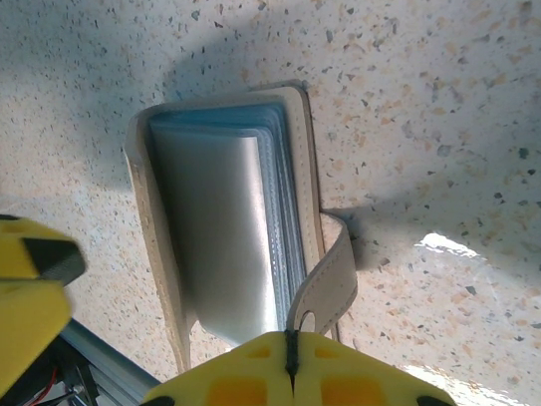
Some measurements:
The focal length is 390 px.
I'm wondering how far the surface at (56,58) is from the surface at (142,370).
23.3 cm.
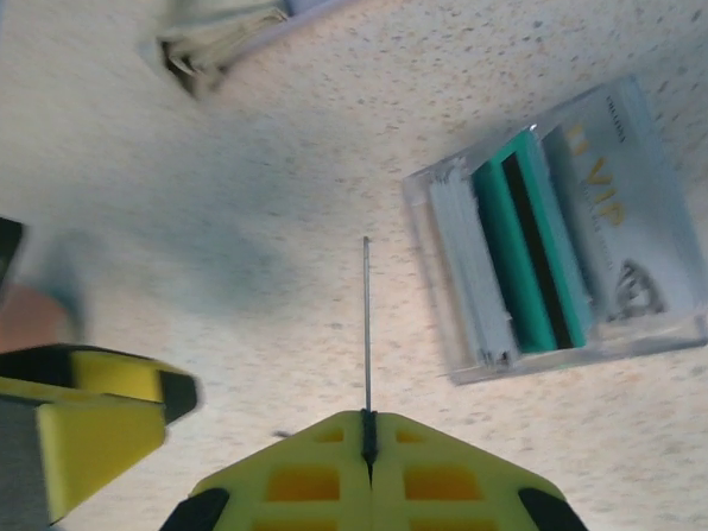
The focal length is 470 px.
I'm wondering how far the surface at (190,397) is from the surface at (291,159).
17.0 cm.
